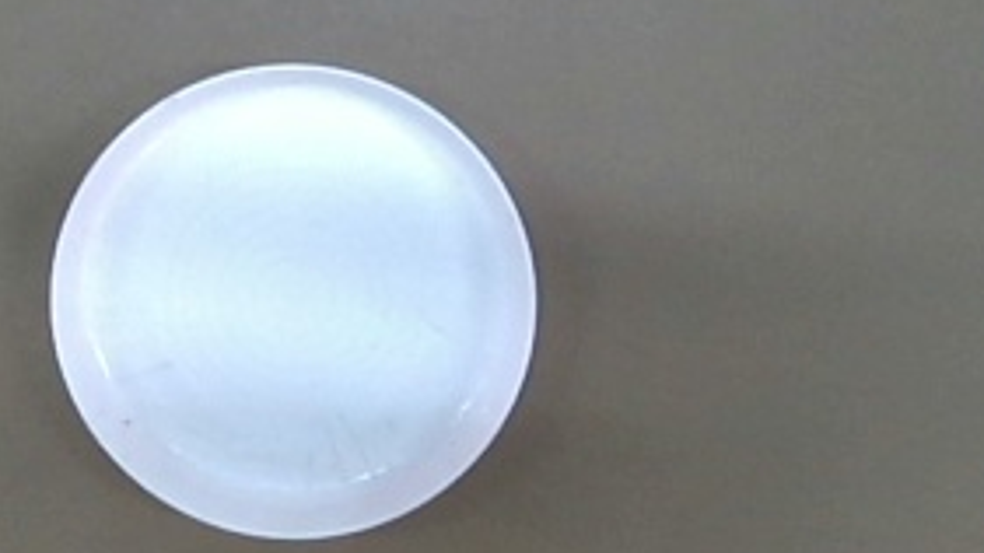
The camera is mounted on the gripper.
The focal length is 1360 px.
Judging by the image, how wide do you think the round white plate is? (in meters)
The estimated width of the round white plate is 0.184 m.
